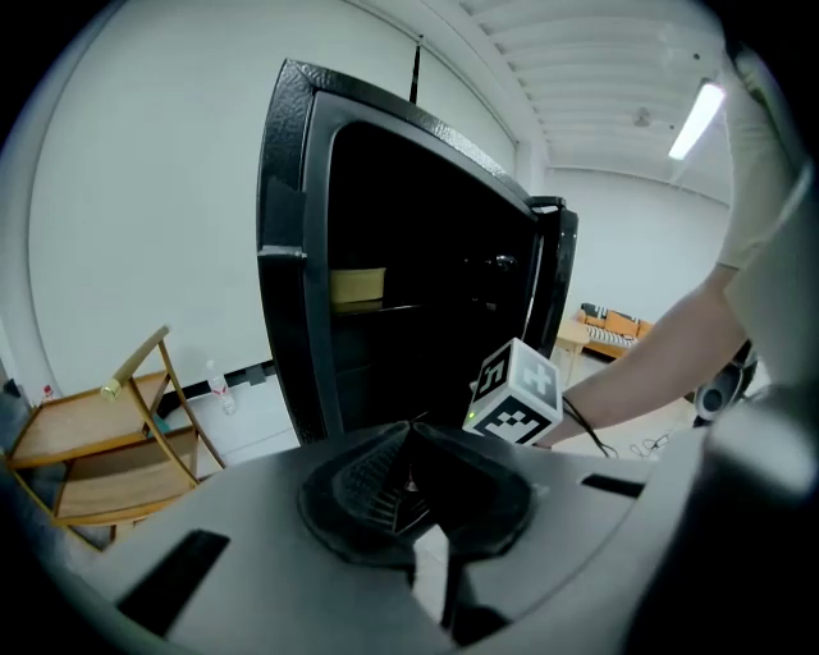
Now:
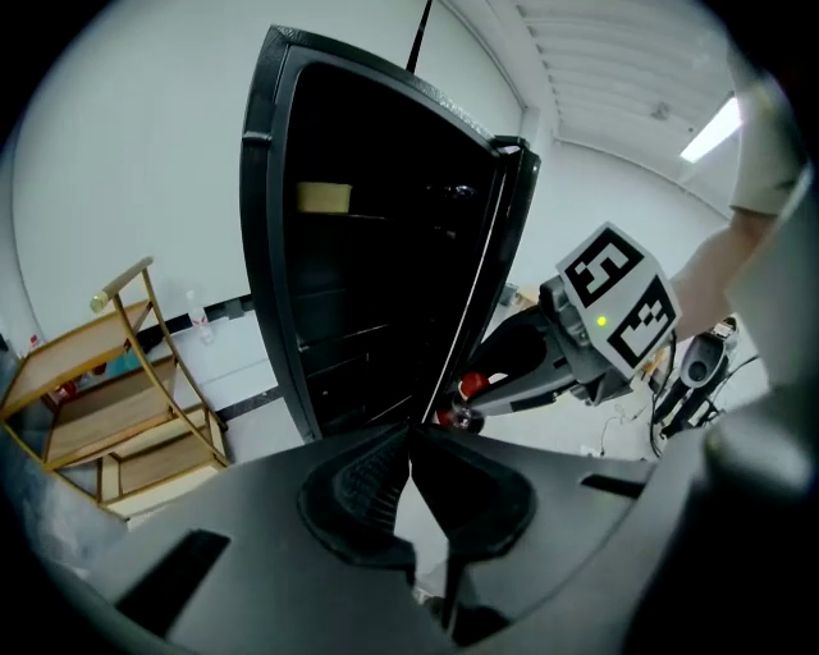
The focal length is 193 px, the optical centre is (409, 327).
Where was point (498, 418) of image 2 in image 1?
hidden
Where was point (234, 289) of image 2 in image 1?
[255, 356]
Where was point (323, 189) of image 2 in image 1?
[355, 276]
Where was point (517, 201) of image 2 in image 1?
[561, 267]
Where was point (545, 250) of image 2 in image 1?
hidden
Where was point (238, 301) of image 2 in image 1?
[260, 367]
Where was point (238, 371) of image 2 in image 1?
[262, 440]
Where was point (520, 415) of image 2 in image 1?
hidden
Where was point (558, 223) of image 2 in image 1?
hidden
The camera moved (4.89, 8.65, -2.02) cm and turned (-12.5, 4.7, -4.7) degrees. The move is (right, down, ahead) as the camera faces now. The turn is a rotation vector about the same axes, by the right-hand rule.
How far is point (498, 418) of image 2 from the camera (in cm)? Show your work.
In image 1: hidden, so can't triangulate
Estimated depth ~ 105.6 cm
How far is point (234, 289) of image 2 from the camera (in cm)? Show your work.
In image 1: (255, 356)
Lens distortion: too large to triangulate
Estimated depth ~ 69.6 cm
